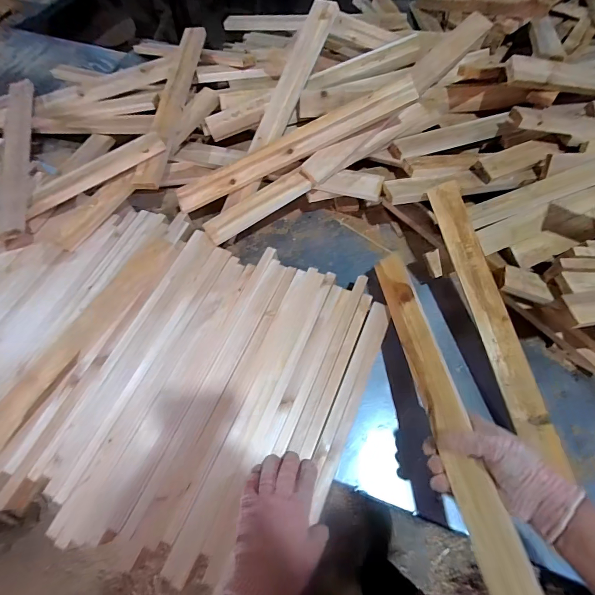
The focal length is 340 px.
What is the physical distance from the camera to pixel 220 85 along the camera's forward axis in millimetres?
921

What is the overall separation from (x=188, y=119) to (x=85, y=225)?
32.7 cm

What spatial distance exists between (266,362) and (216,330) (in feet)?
0.355

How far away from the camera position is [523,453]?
1.300 ft

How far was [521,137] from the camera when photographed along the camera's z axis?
751mm

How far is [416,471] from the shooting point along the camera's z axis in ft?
1.801

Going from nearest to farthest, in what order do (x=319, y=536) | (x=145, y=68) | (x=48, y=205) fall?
(x=319, y=536) → (x=48, y=205) → (x=145, y=68)

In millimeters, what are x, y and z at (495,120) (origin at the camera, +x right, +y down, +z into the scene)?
(423, -379, 733)

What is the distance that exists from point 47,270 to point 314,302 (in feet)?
1.747

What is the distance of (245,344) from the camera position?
595mm

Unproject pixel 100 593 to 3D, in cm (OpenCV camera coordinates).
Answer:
(-62.5, 93.9, 108.7)

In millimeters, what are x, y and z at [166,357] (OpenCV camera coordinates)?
(-225, 103, 588)

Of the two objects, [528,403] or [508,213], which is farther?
[508,213]

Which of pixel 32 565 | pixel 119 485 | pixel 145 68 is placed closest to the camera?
pixel 119 485

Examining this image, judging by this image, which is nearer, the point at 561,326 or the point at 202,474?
the point at 202,474

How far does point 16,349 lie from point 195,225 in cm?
40.6

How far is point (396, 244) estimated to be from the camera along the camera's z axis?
29.67 inches

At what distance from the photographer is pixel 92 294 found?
2.138ft

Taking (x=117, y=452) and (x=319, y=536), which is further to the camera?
(x=117, y=452)

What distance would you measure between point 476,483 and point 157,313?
1.817 ft

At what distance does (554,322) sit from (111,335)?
79.5 cm

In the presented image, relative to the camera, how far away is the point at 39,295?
0.658 metres

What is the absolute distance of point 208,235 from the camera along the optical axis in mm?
685
